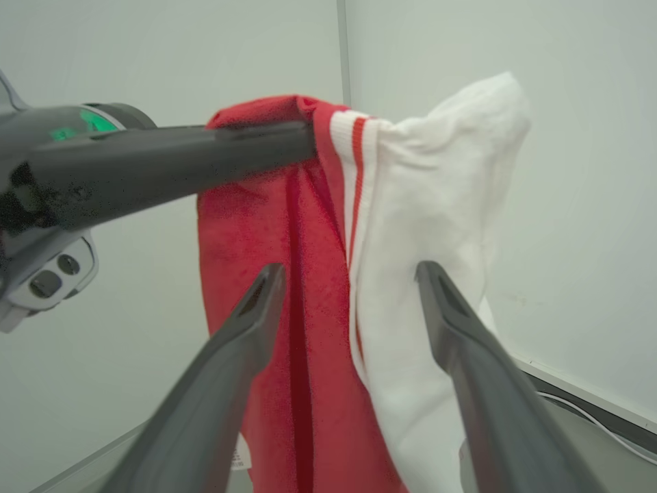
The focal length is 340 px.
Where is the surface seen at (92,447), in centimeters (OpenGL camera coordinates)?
(-41.8, -35.6, -59.9)

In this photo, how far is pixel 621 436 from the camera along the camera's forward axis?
19.33 inches

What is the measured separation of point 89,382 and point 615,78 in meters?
0.894

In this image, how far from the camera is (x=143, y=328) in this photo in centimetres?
60.6

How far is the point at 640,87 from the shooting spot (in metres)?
0.380

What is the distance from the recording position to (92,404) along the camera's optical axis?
581mm

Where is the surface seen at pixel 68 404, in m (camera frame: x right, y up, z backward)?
(-0.429, -0.260, -0.559)

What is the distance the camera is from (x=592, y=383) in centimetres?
52.6

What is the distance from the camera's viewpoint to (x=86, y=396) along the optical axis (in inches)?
22.60

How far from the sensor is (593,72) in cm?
41.0

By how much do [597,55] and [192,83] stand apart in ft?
1.977

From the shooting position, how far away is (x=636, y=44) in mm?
371

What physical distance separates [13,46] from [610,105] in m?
0.772

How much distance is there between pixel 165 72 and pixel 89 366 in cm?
50.4

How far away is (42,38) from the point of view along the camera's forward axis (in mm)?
444

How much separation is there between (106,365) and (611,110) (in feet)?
2.783

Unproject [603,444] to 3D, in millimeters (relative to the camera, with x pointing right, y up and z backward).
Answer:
(421, -304, -490)
